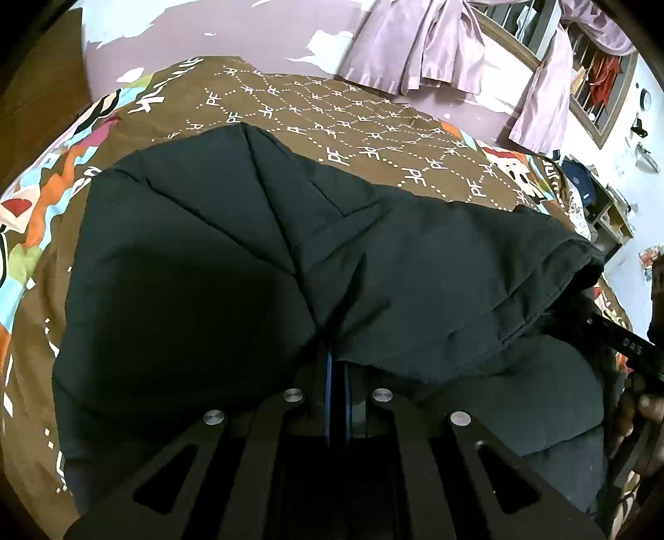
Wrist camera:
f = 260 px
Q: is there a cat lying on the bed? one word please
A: no
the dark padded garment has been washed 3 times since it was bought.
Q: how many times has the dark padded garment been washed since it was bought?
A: 3 times
Q: How far does the brown patterned bedspread @ (374, 125) sit from the large black padded jacket @ (257, 266)?
A: 49.1 cm
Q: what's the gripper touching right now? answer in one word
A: jacket
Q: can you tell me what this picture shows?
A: a gripper is over a dark padded jacket spread on a bed with a brown patterned cover, with light purple curtains and windows in the background.
Q: What's the depth of the surface at (144, 195) in this frame?
A: 11.3 cm
